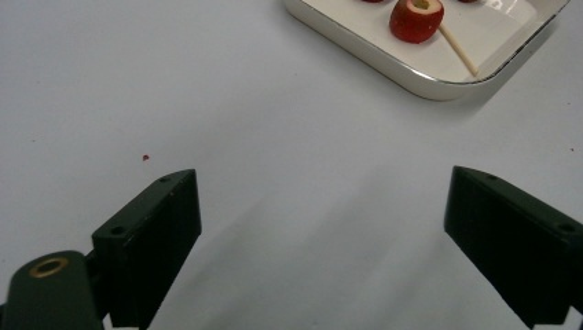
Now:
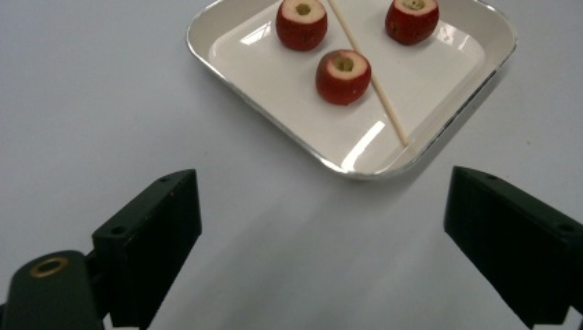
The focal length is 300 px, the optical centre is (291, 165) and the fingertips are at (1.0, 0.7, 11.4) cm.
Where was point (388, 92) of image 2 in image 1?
[455, 35]
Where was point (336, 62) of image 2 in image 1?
[414, 1]
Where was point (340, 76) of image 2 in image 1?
[418, 11]
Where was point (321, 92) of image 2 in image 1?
[395, 31]
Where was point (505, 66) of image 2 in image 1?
[554, 22]
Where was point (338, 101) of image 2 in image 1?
[412, 37]
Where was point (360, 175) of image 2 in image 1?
[441, 81]
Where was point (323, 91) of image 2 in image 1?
[400, 27]
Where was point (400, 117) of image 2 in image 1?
[468, 53]
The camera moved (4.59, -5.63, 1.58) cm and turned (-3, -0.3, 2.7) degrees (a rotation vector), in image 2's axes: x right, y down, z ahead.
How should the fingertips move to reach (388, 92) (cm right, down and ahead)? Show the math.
In image 1: (455, 35)
Lens distortion: small
Corrected for the turn = (455, 35) rotated by (3, 0.3, -2.7) degrees = (454, 8)
Disparity in y = 8 - 92 = -84 px
Pixels from centre = 8 - 165 = -157 px
Depth = (focal length * move down - pixels from centre * move ahead) / disparity = (300 * (-5.63) - (-157) * 1.58) / (-84) = (-1689 - (-248.06)) / (-84) = -1440.94 / (-84) = 17.2 cm
Right of the camera = (x - centre x) * depth / focal length = (388 - 291) * 17.2 / 300 = 5.6 cm
Down from the camera = (y - centre y) * depth / focal length = (92 - 165) * 17.2 / 300 = -4.2 cm
Offset = (right, down, depth) - fingertips = (5.6, -4.2, 17.2) - (1.0, 0.7, 11.4) = (4.6, -4.9, 5.8) cm
Would the fingertips close on that exact spot? no
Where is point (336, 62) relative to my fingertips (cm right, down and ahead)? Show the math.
In image 1: (414, 1)
Lens distortion: small
Corrected for the turn = (414, 1) rotated by (3, 0.3, -2.7) degrees = (411, -26)
Disparity in y = -26 - 62 = -88 px
Pixels from centre = -26 - 165 = -191 px
Depth = (focal length * move down - pixels from centre * move ahead) / disparity = (300 * (-5.63) - (-191) * 1.58) / (-88) = (-1689 - (-301.78)) / (-88) = -1387.22 / (-88) = 15.8 cm
Right of the camera = (x - centre x) * depth / focal length = (336 - 291) * 15.8 / 300 = 2.4 cm
Down from the camera = (y - centre y) * depth / focal length = (62 - 165) * 15.8 / 300 = -5.4 cm
Offset = (right, down, depth) - fingertips = (2.4, -5.4, 15.8) - (1.0, 0.7, 11.4) = (1.4, -6.1, 4.4) cm
Would the fingertips close on that exact spot? no
